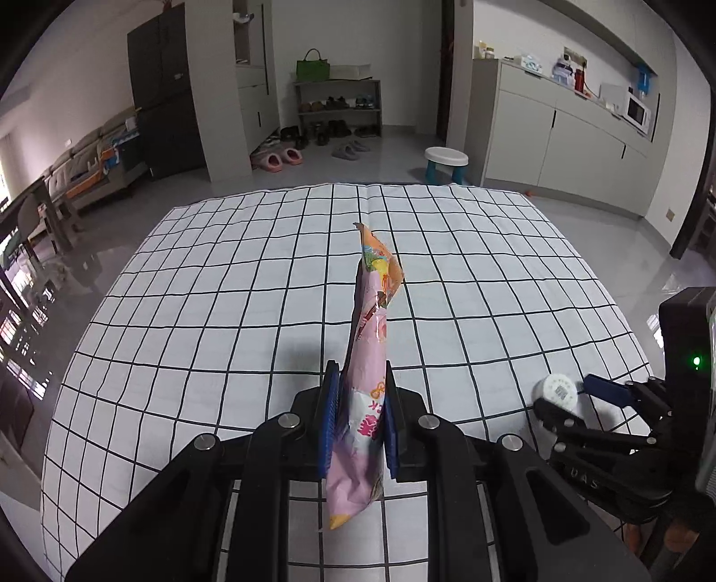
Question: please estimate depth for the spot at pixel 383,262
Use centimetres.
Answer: The spot at pixel 383,262 sits about 11.6 centimetres away.

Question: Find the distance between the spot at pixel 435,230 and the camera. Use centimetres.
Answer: It's 33.2 centimetres away.

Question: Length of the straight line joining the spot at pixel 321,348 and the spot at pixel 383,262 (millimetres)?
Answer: Approximately 120 millimetres.

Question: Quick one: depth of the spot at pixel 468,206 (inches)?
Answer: 15.0 inches.

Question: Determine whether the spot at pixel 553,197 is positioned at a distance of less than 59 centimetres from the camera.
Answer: No.

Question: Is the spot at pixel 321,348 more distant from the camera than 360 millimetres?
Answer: No.

